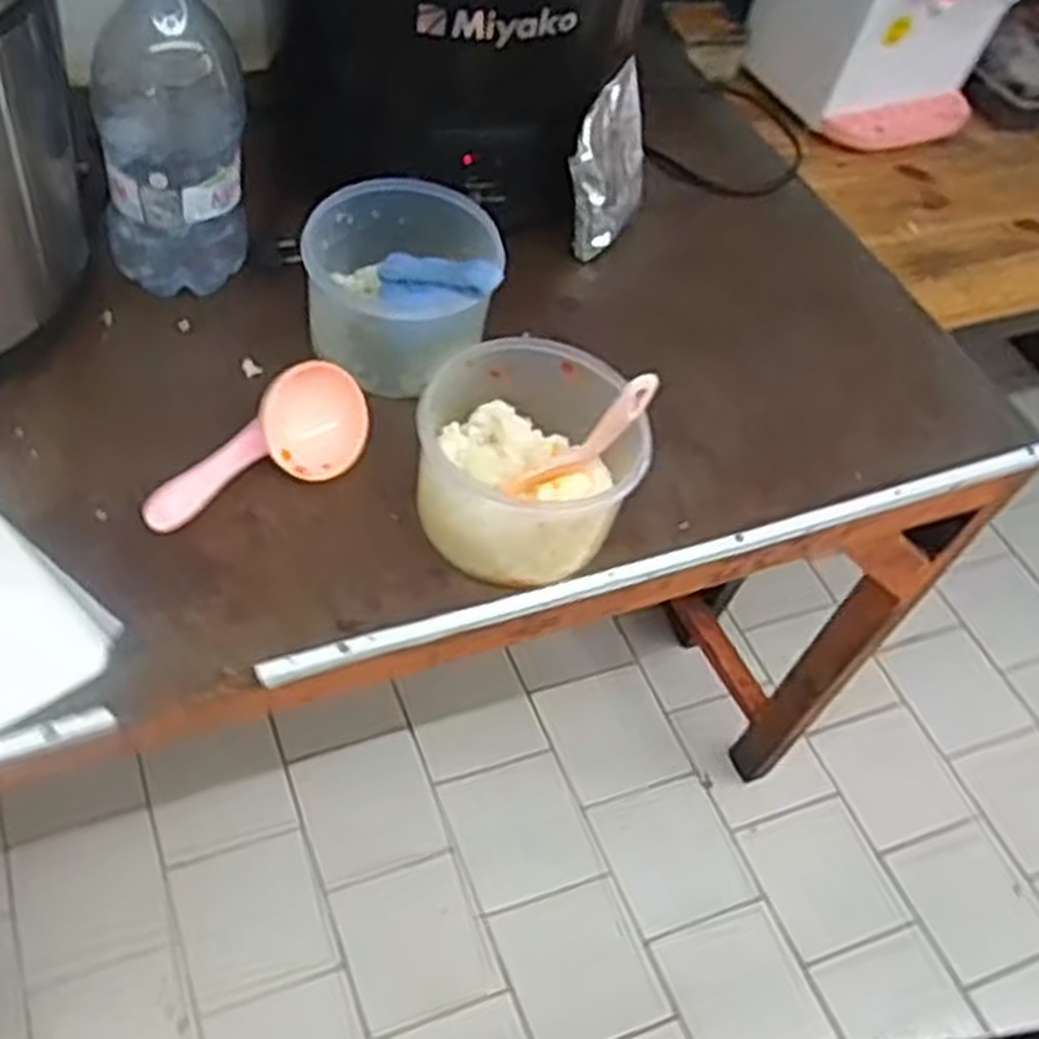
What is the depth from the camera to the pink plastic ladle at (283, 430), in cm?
84.7
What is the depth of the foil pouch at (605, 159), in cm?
106.3
